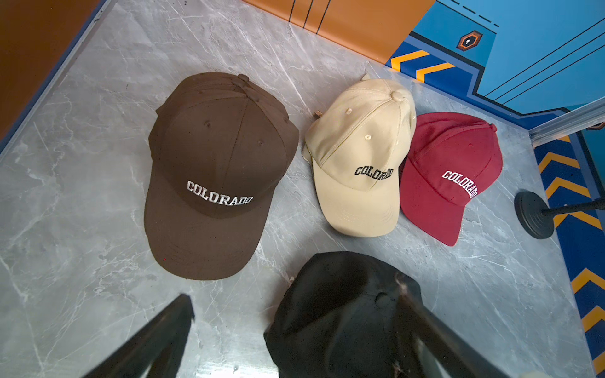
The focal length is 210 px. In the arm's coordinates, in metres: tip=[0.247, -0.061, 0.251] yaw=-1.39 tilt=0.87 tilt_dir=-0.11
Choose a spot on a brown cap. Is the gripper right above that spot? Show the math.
Brown cap: pixel (223, 137)
Going straight down, the gripper lands at: (244, 280)
Offset right in the image ≈ -0.044 m
Offset up in the image ≈ 0.138 m
Image right, in the arm's axes = (cos(yaw), sin(yaw)) = (cos(-1.39), sin(-1.39)) = (0.180, -0.984)
Image up, in the arm's axes = (-sin(yaw), cos(yaw)) = (0.984, 0.180)
Move = offset right × image right + offset up × image up = -0.044 × (0.180, -0.984) + 0.138 × (0.984, 0.180) = (0.128, 0.068) m
Goal = tip + move = (0.247, -0.061) + (0.128, 0.068) = (0.375, 0.007) m
Distance to move = √(0.128² + 0.068²) = 0.145 m
Lined up (within 0.02 m)? 0.145 ≥ 0.02, so no
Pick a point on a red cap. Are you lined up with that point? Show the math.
Red cap: pixel (452, 167)
Going straight down, the gripper lands at: (244, 280)
Offset right in the image ≈ 0.354 m
Offset up in the image ≈ 0.176 m
Image right, in the arm's axes = (cos(yaw), sin(yaw)) = (cos(-1.39), sin(-1.39)) = (0.180, -0.984)
Image up, in the arm's axes = (-sin(yaw), cos(yaw)) = (0.984, 0.180)
Move = offset right × image right + offset up × image up = 0.354 × (0.180, -0.984) + 0.176 × (0.984, 0.180) = (0.237, -0.317) m
Goal = tip + move = (0.247, -0.061) + (0.237, -0.317) = (0.484, -0.378) m
Distance to move = √(0.237² + (-0.317)²) = 0.396 m
Lined up (within 0.02 m)? 0.396 ≥ 0.02, so no
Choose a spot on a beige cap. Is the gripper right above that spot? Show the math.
Beige cap: pixel (356, 148)
Going straight down, the gripper lands at: (244, 280)
Offset right in the image ≈ 0.146 m
Offset up in the image ≈ 0.177 m
Image right, in the arm's axes = (cos(yaw), sin(yaw)) = (cos(-1.39), sin(-1.39)) = (0.180, -0.984)
Image up, in the arm's axes = (-sin(yaw), cos(yaw)) = (0.984, 0.180)
Move = offset right × image right + offset up × image up = 0.146 × (0.180, -0.984) + 0.177 × (0.984, 0.180) = (0.200, -0.112) m
Goal = tip + move = (0.247, -0.061) + (0.200, -0.112) = (0.447, -0.173) m
Distance to move = √(0.200² + (-0.112)²) = 0.229 m
Lined up (within 0.02 m)? 0.229 ≥ 0.02, so no
